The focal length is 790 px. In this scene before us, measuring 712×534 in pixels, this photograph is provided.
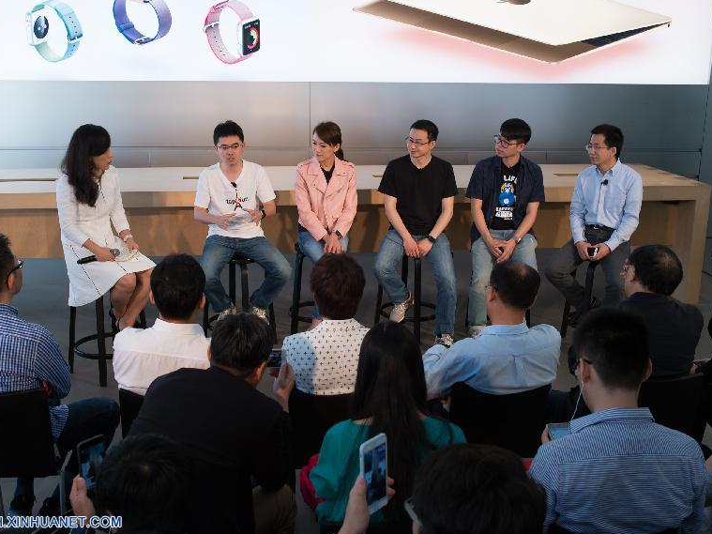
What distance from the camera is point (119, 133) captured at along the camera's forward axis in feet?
19.0

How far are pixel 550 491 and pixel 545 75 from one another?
16.4 ft

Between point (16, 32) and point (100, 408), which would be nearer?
point (100, 408)

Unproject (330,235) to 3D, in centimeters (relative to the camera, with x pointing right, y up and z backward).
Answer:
(-14, 17, -426)

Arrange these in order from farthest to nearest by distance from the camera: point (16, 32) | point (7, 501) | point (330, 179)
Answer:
point (16, 32) > point (330, 179) > point (7, 501)

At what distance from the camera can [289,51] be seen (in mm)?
5822

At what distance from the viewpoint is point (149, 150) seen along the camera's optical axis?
588 centimetres

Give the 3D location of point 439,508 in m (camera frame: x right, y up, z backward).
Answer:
(0.13, -0.37, -1.23)

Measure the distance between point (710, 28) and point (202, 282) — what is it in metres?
5.24

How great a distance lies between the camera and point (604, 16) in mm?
5989

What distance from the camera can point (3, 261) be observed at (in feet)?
8.16

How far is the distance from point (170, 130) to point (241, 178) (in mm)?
1891

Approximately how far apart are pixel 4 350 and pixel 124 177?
8.84 feet

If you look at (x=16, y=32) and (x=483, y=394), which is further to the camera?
(x=16, y=32)

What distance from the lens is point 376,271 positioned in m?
4.28

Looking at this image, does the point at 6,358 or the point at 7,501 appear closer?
the point at 6,358

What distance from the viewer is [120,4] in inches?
220

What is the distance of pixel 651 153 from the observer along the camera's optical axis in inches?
251

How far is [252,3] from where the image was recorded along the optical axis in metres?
5.71

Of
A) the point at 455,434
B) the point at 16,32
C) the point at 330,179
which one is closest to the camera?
the point at 455,434

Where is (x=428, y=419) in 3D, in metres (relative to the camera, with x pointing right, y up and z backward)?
(0.17, -0.36, -1.89)

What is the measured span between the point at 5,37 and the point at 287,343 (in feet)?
13.8

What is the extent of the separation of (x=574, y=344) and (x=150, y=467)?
109 cm
